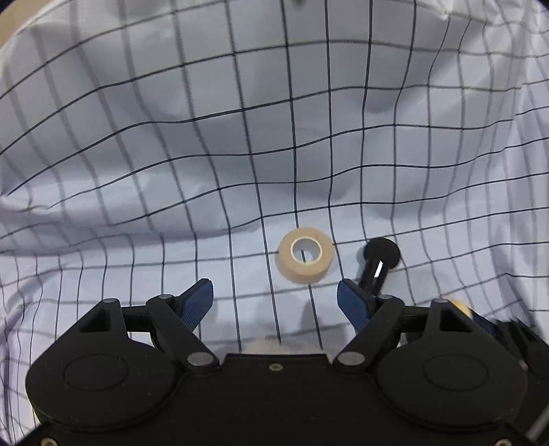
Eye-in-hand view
In this image, is point 172,67 over 0.07 m away from the camera? Return a boolean.
Answer: true
I want to know how far point 466,165 is from the camera.
Answer: 0.211 m
How far is point 302,138 from where the picture was taken?
Answer: 0.195 m
Quick one: depth of point 154,57?
Answer: 0.127 m
Please report the distance between the lens and point 427,48.
Answer: 0.145 m
